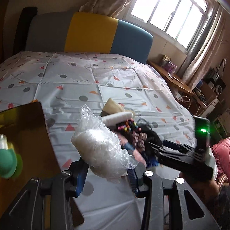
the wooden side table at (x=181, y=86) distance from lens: 98 centimeters
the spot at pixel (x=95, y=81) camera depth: 46 centimeters
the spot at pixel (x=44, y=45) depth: 60 centimeters
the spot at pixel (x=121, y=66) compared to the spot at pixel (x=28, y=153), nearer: the spot at pixel (x=28, y=153)
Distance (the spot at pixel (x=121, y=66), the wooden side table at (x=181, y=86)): 76 centimeters
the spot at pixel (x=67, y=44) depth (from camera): 66 centimeters
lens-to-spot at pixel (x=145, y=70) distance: 66 centimeters
